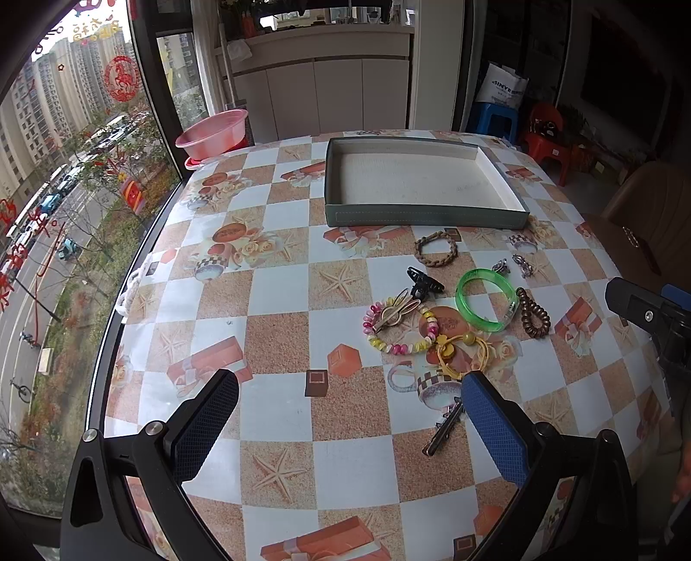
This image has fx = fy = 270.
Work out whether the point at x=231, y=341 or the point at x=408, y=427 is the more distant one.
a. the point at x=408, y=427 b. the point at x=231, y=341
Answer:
b.
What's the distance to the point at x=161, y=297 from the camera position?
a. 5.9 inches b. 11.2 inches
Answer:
b.
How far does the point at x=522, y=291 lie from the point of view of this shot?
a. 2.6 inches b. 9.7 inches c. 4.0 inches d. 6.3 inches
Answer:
b.
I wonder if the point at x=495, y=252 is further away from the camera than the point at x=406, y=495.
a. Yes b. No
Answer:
a.
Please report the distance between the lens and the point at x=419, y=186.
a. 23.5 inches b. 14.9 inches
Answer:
b.
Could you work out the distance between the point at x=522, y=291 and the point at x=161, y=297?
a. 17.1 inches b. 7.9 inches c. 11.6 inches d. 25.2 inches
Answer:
a.
